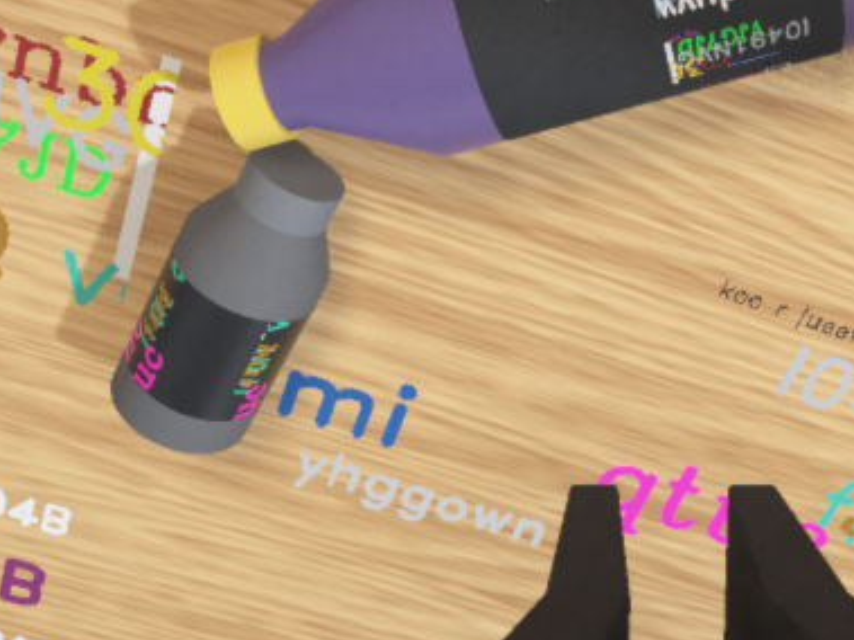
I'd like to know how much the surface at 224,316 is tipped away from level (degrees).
1°

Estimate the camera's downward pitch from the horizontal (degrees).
58°

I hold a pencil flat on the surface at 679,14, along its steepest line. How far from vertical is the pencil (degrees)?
88°

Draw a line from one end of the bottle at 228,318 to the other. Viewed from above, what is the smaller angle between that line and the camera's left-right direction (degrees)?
63°

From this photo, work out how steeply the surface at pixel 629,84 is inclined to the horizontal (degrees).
34°

